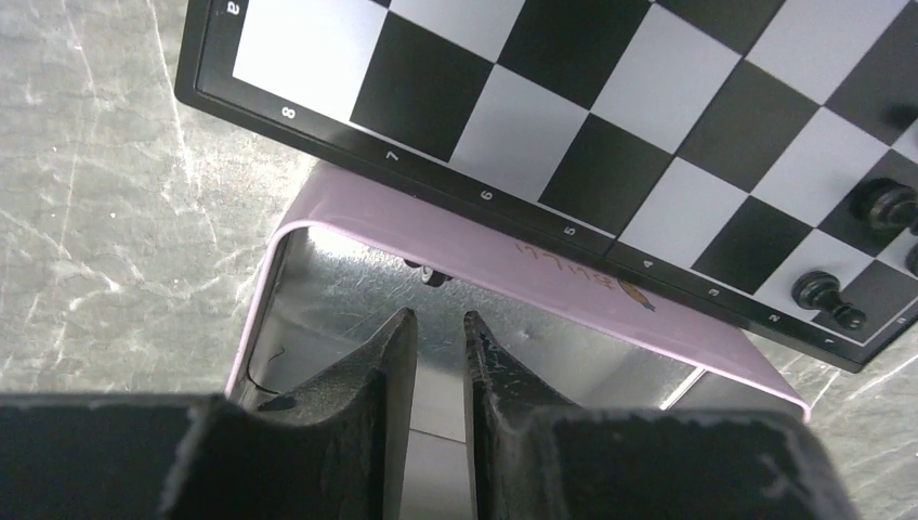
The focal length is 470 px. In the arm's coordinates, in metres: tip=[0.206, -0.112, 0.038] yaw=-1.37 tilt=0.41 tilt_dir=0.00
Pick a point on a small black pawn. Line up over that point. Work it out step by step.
Small black pawn: at (814, 293)
Where the gripper would land: (435, 275)
Gap right in the image ~ 0.138 m
Gap up in the image ~ -0.003 m
Image right, in the arm's axes = (cos(yaw), sin(yaw)) = (cos(-1.37), sin(-1.37)) = (0.199, -0.980)
Image up, in the arm's axes = (-sin(yaw), cos(yaw)) = (0.980, 0.199)
Move = gap right * image right + gap up * image up = 0.138 * (0.199, -0.980) + (-0.003) * (0.980, 0.199) = (0.025, -0.136) m
Goal = tip + move = (0.206, -0.112) + (0.025, -0.136) = (0.231, -0.248) m
Distance to move = sqrt(0.025**2 + (-0.136)**2) = 0.138 m
Already lined up (within 0.02 m)? 0.138 >= 0.02, so no
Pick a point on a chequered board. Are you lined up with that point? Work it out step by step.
Chequered board: at (690, 121)
Where the gripper would land: (435, 275)
Gap right in the image ~ 0.077 m
Gap up in the image ~ 0.058 m
Image right, in the arm's axes = (cos(yaw), sin(yaw)) = (cos(-1.37), sin(-1.37)) = (0.199, -0.980)
Image up, in the arm's axes = (-sin(yaw), cos(yaw)) = (0.980, 0.199)
Move = gap right * image right + gap up * image up = 0.077 * (0.199, -0.980) + 0.058 * (0.980, 0.199) = (0.072, -0.064) m
Goal = tip + move = (0.206, -0.112) + (0.072, -0.064) = (0.278, -0.176) m
Distance to move = sqrt(0.072**2 + (-0.064)**2) = 0.096 m
Lined up (within 0.02 m)? 0.096 >= 0.02, so no
